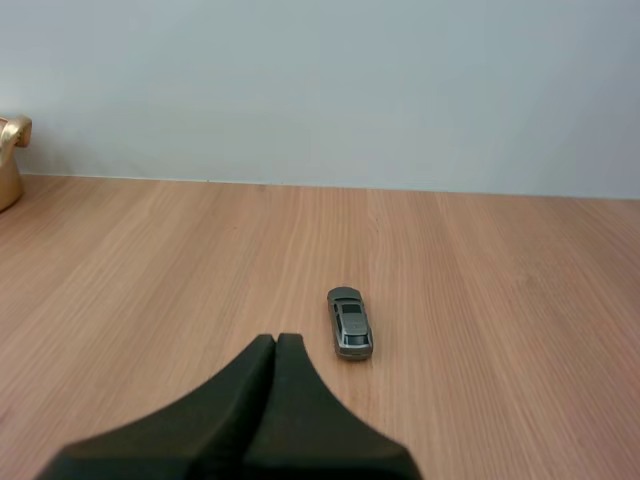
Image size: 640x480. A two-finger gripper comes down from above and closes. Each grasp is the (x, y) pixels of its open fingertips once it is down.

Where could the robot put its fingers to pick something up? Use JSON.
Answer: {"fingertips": [[316, 326], [378, 320]]}

